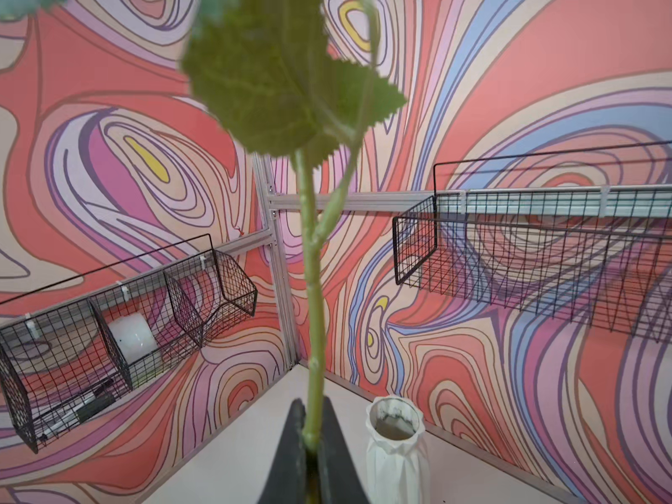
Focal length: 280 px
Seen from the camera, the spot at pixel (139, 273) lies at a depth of 51.9 cm.
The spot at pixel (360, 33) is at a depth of 51.4 cm.
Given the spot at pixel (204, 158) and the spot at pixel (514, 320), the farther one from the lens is the spot at pixel (204, 158).
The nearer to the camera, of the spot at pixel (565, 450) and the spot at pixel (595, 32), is the spot at pixel (595, 32).
